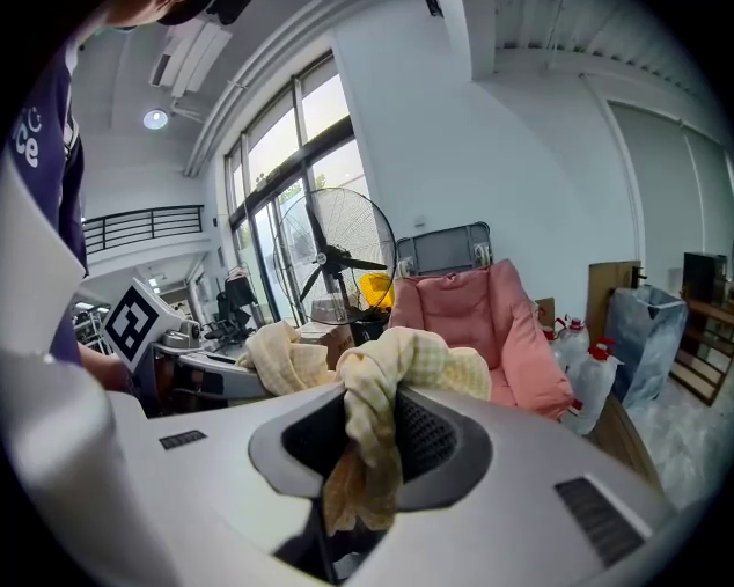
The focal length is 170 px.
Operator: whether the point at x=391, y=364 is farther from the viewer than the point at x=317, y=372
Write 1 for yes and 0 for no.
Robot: 0
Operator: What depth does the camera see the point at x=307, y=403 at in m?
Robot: Approx. 0.076 metres.
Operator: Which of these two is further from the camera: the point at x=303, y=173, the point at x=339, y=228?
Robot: The point at x=303, y=173.
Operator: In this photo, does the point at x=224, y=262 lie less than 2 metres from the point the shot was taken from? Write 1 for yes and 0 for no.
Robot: 0
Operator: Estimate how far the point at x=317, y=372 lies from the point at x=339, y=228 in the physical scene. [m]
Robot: Approx. 1.187 metres.
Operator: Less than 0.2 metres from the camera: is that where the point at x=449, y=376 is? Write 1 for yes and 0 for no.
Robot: 1
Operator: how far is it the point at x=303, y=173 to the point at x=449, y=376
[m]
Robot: Approx. 2.769 metres.
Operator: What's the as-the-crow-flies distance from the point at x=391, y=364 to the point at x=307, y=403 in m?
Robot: Approx. 0.051 metres.
